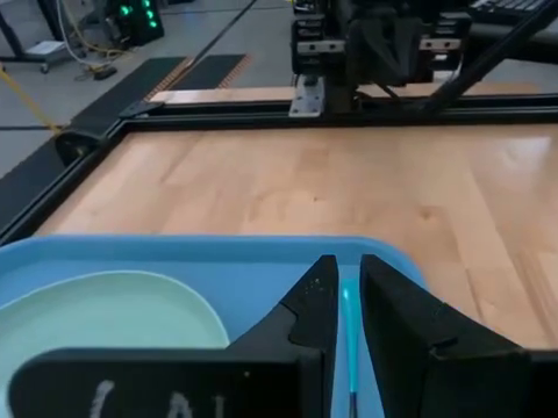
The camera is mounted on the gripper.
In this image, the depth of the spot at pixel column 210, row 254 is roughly 15.5 in.
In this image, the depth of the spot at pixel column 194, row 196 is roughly 19.6 in.
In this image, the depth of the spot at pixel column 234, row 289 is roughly 14.3 in.
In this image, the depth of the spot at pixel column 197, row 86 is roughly 122.2 in.
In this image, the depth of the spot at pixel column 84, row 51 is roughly 163.8 in.
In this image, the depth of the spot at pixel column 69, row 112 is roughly 118.8 in.
